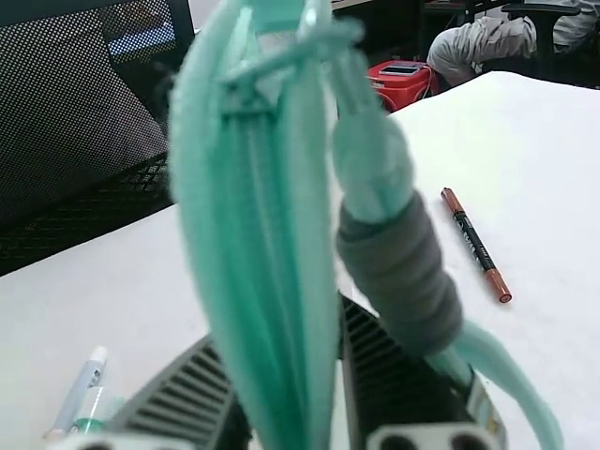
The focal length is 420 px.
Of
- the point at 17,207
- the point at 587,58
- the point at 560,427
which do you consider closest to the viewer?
the point at 560,427

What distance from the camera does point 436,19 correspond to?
213.1 cm

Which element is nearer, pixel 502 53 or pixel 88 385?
pixel 88 385

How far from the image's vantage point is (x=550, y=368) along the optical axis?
0.243 metres

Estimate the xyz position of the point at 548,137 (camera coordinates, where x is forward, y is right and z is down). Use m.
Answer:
(0.470, 0.274, -0.097)

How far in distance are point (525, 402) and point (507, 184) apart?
0.230m

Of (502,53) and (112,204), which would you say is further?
(502,53)

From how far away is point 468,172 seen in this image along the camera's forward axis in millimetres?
426

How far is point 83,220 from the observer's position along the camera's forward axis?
674 millimetres

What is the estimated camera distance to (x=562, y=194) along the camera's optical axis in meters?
0.374

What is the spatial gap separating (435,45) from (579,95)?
147.6 centimetres

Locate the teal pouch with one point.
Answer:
(253,234)

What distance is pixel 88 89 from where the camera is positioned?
62.9 centimetres

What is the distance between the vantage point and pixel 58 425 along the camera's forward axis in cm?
24.3

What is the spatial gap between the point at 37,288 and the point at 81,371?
13.1cm

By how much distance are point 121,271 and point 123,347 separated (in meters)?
0.092

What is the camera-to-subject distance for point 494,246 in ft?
1.087

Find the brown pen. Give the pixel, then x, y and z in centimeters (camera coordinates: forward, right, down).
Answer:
(475, 244), at (32.7, 13.5, 1.5)

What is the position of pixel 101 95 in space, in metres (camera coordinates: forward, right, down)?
(0.644, -0.302, -0.197)
